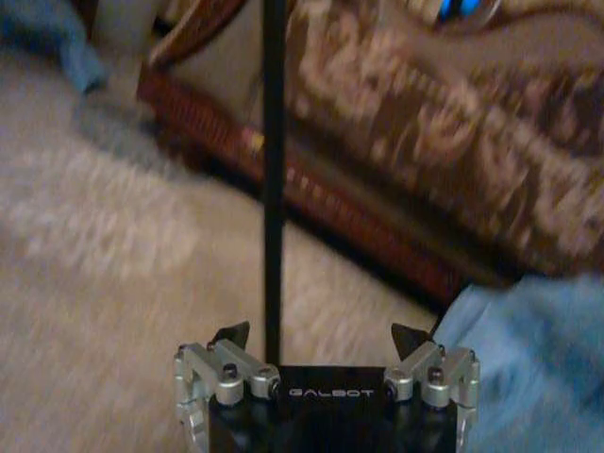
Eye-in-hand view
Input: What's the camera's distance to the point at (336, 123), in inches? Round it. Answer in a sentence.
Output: The point at (336, 123) lies at roughly 28 in from the camera.
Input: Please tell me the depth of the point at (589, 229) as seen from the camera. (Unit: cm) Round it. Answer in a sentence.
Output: From where the picture was taken, the point at (589, 229) is about 75 cm away.
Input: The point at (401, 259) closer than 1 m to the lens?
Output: Yes
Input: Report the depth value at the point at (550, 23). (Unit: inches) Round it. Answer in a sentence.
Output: The distance between the lens and the point at (550, 23) is 60 in.
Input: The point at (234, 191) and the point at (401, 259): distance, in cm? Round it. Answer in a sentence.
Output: Taking depth into account, the point at (234, 191) and the point at (401, 259) are 50 cm apart.
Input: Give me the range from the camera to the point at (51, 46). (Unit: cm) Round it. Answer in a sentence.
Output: The point at (51, 46) appears at a camera distance of 86 cm.
